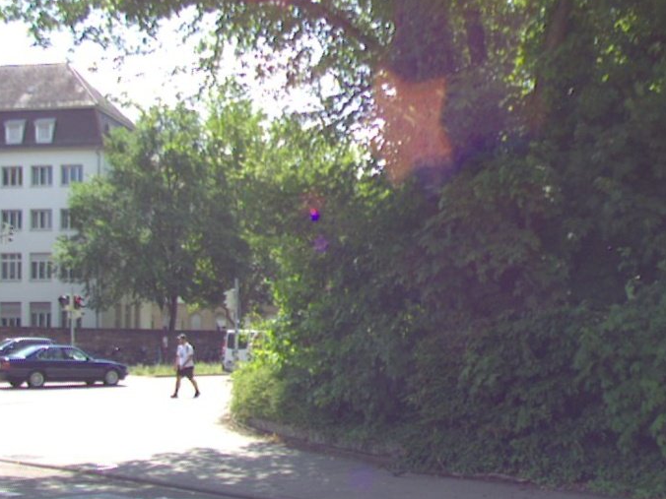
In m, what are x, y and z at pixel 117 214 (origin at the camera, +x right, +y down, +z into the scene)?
(-16.03, -2.51, 73.60)

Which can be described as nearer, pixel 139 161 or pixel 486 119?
pixel 486 119

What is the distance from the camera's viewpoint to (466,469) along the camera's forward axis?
36.2 feet

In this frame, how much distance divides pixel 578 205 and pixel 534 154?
154cm

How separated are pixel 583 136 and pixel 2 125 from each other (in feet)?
214

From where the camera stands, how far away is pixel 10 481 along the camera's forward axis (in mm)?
11056

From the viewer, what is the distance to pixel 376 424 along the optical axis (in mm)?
13126

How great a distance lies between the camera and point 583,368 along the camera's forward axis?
1038cm

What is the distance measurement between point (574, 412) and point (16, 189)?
66.4 meters

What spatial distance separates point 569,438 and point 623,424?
0.65m

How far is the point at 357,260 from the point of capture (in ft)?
43.3

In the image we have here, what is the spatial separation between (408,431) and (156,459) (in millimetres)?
3421

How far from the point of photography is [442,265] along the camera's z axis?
37.5ft

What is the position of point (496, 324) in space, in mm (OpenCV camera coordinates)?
(1854, 833, 11171)

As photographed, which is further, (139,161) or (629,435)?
(139,161)

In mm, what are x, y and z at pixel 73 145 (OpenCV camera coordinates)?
(-18583, -7234, 71126)

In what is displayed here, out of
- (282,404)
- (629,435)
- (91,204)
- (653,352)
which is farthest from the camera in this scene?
(91,204)

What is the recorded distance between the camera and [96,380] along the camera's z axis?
3337cm

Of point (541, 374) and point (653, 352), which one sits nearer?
point (653, 352)

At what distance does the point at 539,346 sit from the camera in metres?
10.6

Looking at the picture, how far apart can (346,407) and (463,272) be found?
3.19 m

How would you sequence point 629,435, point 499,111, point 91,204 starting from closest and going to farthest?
point 629,435 < point 499,111 < point 91,204

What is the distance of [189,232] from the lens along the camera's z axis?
2371 inches
